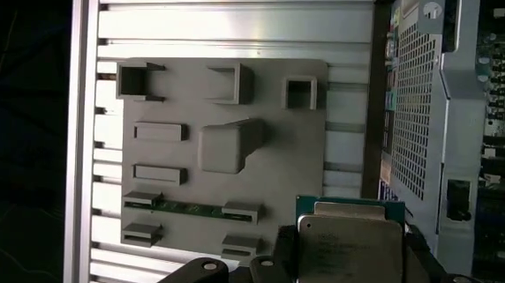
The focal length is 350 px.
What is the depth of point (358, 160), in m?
0.333
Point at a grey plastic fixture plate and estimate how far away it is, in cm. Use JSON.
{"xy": [219, 150], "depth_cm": 21.8}
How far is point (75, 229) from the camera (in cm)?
41.0
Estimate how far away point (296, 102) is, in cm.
33.6
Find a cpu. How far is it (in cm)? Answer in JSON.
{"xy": [348, 259], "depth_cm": 15.2}
